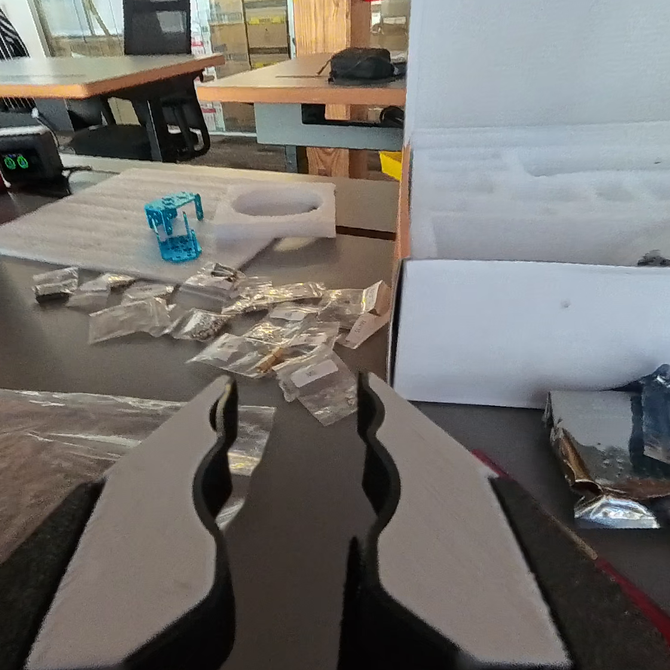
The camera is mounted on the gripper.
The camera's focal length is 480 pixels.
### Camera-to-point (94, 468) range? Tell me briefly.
Looking through the camera, point (94, 468) is about 239 mm away.

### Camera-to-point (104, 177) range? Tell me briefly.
Looking through the camera, point (104, 177) is about 720 mm away.

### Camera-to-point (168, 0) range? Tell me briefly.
Looking through the camera, point (168, 0) is about 2436 mm away.

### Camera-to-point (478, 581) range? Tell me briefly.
Looking through the camera, point (478, 581) is about 68 mm away.

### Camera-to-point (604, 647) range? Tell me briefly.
Looking through the camera, point (604, 647) is about 59 mm away.

